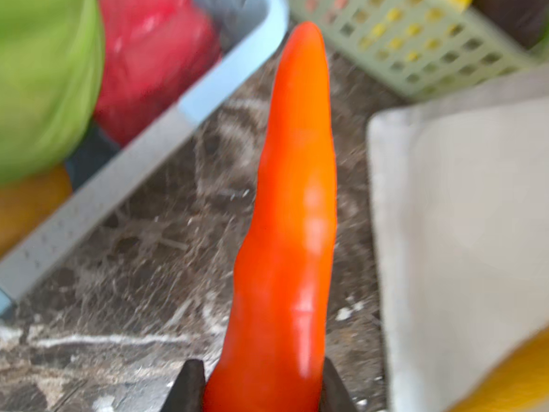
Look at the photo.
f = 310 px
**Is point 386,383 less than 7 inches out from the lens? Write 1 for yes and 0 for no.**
0

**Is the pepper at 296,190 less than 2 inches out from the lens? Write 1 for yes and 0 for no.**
0

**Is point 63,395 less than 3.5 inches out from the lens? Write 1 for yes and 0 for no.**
0

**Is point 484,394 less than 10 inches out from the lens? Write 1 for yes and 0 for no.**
1

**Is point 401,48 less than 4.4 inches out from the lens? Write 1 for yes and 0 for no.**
0

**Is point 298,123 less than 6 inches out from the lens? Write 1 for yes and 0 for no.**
1

